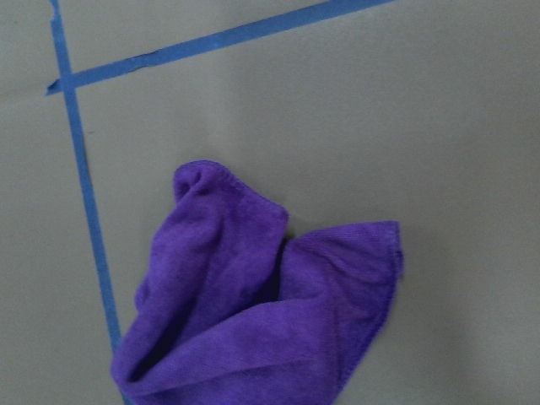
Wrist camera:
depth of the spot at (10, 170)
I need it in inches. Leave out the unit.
11.5
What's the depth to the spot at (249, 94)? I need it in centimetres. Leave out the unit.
24.8
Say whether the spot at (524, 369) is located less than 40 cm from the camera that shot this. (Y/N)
Y.
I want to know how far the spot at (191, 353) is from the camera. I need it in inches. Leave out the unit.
7.5
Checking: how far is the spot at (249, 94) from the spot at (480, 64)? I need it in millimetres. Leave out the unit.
134
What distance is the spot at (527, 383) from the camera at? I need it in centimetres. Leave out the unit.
22.4
